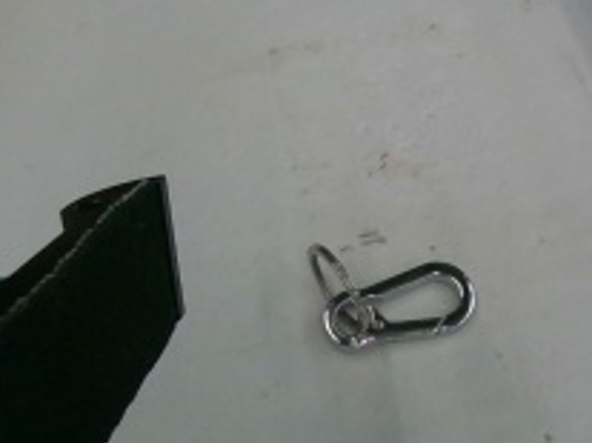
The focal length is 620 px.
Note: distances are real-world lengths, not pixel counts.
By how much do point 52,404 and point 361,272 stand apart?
0.466 ft

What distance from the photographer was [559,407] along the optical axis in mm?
176

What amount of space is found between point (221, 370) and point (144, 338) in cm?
10.9

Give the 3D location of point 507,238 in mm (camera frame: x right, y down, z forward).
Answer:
(72, 6, 206)

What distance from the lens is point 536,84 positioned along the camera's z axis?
23.9 cm

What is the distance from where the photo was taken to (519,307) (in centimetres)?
19.3

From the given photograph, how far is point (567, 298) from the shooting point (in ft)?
0.630

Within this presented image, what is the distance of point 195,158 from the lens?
9.39 inches

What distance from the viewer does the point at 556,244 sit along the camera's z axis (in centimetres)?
20.2

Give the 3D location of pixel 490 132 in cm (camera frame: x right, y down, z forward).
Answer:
(7.4, -3.4, 22.9)

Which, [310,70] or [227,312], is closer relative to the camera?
[227,312]

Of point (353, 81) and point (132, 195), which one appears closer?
point (132, 195)

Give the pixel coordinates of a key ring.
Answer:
(393, 304)

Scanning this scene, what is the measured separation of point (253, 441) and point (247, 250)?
61mm

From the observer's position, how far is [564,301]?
0.629ft

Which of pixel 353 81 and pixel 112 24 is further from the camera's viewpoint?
pixel 112 24

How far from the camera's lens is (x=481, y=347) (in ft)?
0.616

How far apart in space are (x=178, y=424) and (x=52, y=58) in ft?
0.547
